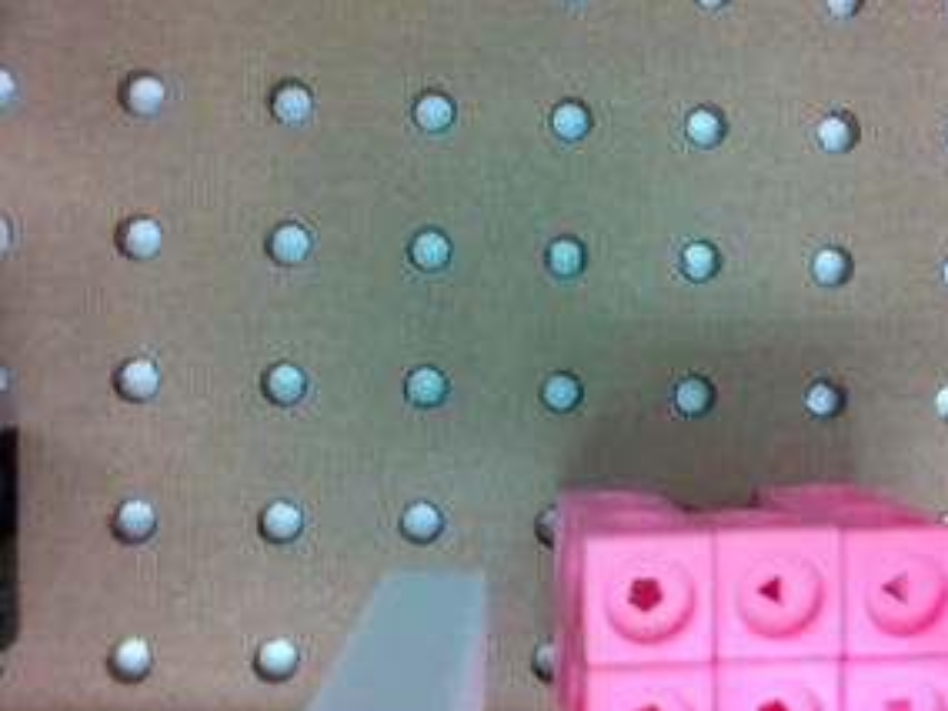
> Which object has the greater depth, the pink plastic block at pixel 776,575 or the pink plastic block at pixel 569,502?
the pink plastic block at pixel 569,502
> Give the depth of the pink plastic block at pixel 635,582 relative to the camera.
about 15.6 centimetres
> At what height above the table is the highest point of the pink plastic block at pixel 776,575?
about 3.9 centimetres
